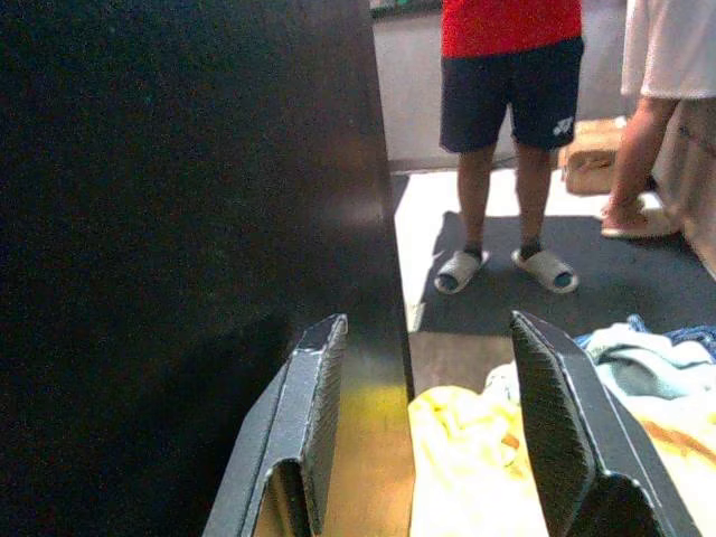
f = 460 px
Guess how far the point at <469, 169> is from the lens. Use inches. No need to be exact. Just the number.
46

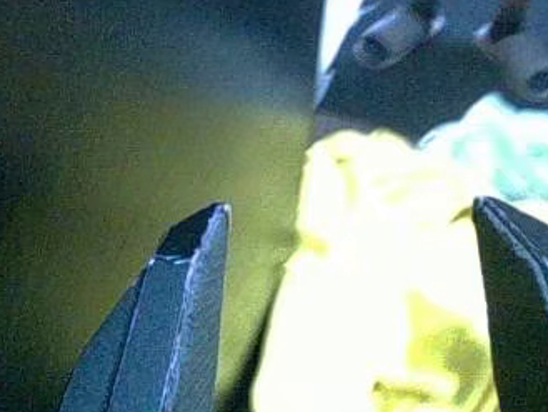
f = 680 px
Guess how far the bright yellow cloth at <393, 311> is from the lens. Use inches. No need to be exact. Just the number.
13

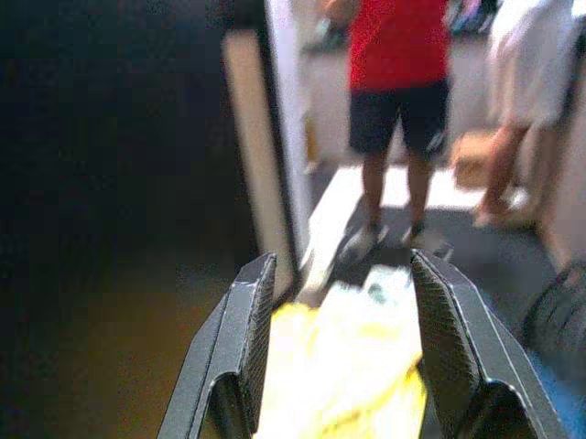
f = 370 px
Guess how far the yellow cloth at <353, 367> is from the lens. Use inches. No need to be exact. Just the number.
16

